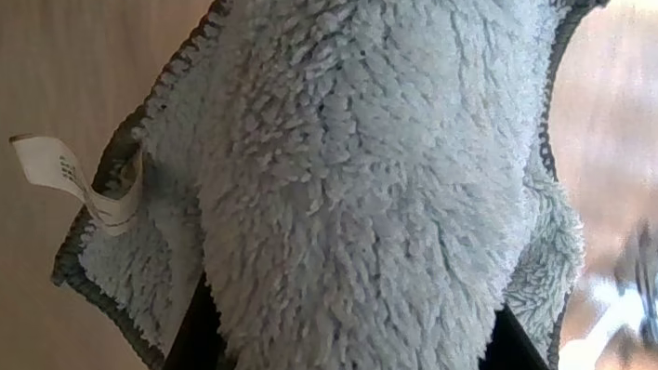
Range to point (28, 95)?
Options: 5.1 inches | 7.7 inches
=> 7.7 inches
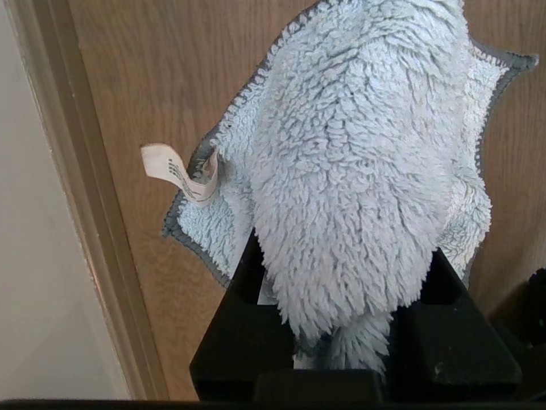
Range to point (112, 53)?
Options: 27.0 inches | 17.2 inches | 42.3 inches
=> 17.2 inches
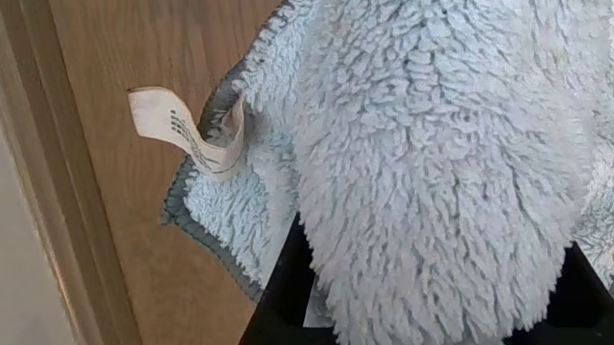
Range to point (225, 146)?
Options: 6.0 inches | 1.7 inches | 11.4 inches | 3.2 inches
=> 6.0 inches
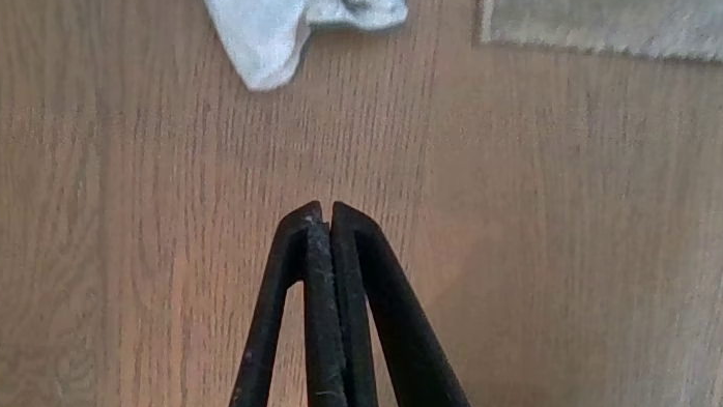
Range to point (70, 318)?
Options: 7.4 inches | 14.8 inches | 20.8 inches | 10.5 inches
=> 20.8 inches
